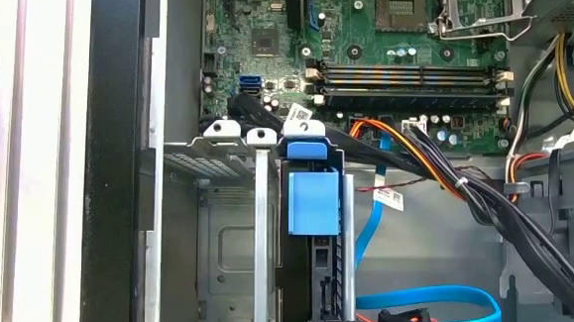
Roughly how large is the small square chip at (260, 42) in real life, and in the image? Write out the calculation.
True size ≈ 2.1 cm
Endpoints: (251, 42), (278, 42)
Size in the image = 278 − 251 = 27 px
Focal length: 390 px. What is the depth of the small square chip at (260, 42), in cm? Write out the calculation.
Distance = focal length × true size / size in the image = 390 × 2.1 / 27 = 30.3 cm
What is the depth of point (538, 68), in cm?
30.8
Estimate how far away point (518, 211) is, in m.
0.235
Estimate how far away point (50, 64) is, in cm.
32.3
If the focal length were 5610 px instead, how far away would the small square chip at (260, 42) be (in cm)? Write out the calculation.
Distance = focal length × true size / size in the image = 5610 × 2.1 / 27 = 436.3 cm
